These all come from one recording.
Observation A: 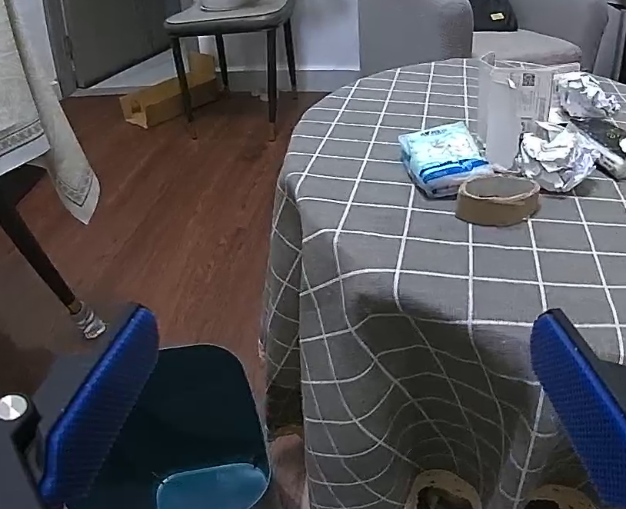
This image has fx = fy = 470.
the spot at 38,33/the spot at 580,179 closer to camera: spot at 580,179
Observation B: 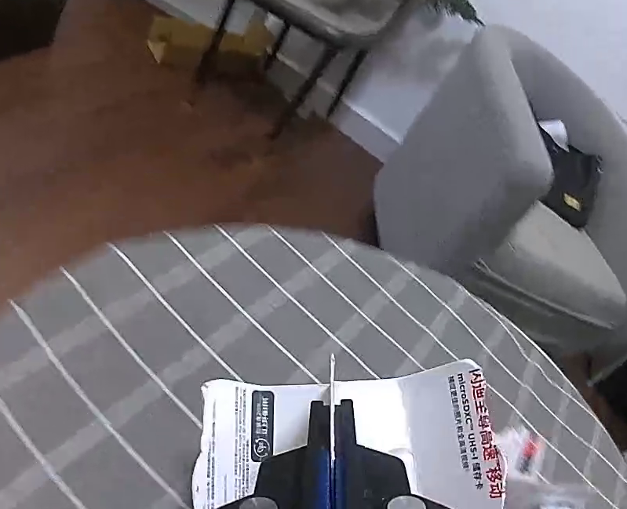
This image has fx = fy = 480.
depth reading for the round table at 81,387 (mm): 179
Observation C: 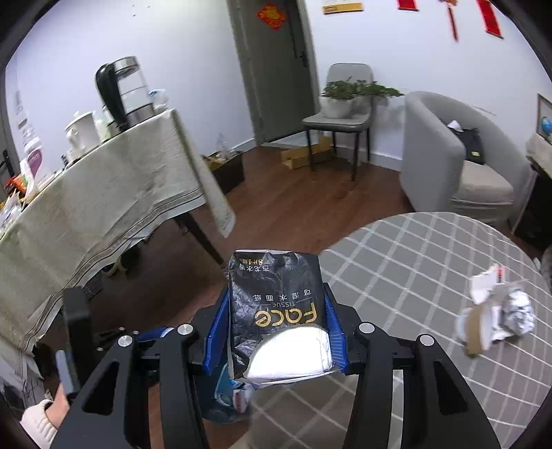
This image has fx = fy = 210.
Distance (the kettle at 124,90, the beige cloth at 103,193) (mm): 266
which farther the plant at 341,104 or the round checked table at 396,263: plant
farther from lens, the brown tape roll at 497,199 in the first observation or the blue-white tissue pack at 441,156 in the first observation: blue-white tissue pack
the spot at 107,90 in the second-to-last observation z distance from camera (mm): 1271
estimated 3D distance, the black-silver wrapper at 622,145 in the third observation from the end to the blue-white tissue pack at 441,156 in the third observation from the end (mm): 159
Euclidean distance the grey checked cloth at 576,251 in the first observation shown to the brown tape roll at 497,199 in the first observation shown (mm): 62
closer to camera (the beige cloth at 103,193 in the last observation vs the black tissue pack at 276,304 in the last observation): black tissue pack
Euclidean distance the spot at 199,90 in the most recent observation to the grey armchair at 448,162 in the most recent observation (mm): 1957
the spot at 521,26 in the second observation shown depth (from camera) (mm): 1282
